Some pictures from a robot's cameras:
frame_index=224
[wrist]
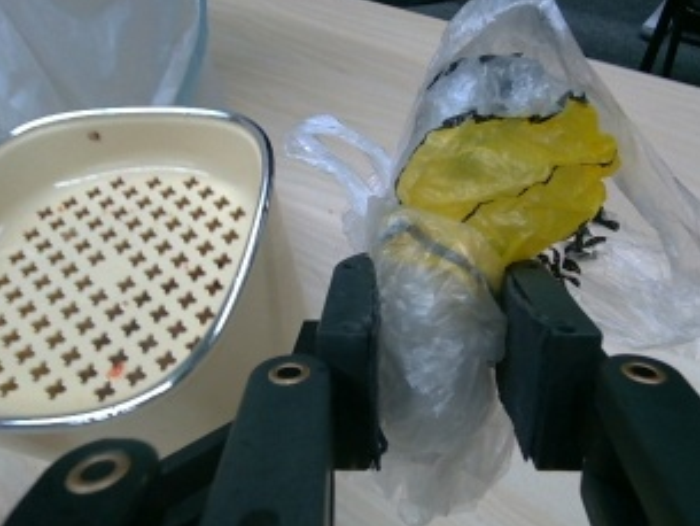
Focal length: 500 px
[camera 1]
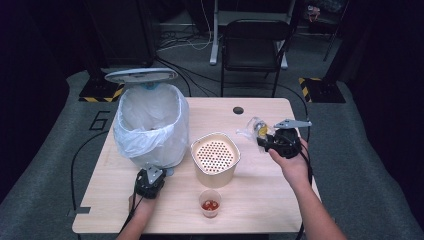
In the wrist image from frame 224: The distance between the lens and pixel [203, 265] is 210 mm.
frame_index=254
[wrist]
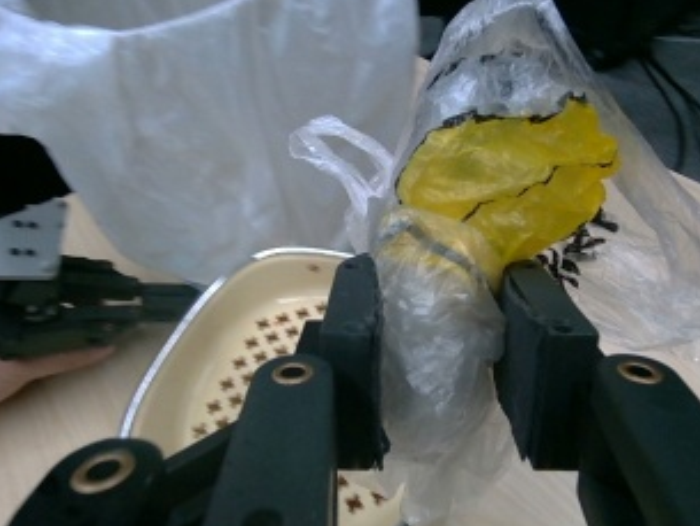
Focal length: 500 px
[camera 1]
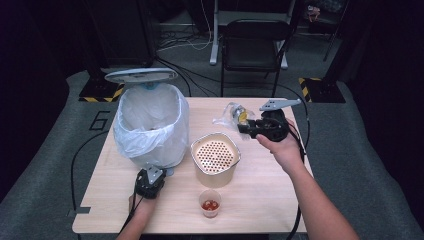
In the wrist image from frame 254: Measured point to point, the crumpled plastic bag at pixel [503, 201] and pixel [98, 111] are 218 mm apart.
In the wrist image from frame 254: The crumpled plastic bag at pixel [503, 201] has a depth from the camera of 89 mm.
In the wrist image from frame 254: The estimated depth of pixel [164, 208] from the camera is 295 mm.
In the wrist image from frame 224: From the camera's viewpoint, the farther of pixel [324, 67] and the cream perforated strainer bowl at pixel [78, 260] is pixel [324, 67].
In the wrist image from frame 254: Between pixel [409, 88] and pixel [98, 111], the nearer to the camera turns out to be pixel [98, 111].
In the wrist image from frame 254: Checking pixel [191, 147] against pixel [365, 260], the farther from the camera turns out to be pixel [191, 147].
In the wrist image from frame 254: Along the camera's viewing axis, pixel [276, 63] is 245 mm out.
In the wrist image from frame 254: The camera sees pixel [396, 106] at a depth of 302 mm.
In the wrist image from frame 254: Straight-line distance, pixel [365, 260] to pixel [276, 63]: 181 mm.
